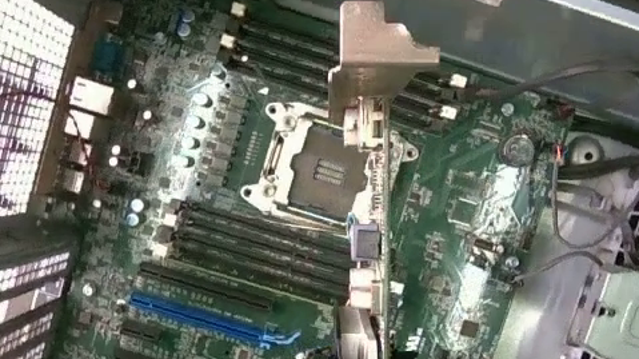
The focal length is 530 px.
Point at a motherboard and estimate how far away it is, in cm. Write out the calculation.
Position in the image: (219, 198)
Edges: (58, 195), (510, 301)
Apparent size = √((510 − 58)² + (301 − 195)²) = 464 px
Physical size ≈ 30.1 cm
Distance from the camera = focal length × physical size / apparent size = 530 × 30.1 / 464 = 34.4 cm
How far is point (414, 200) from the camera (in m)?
0.345
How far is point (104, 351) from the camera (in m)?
0.348
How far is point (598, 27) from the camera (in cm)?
21.0
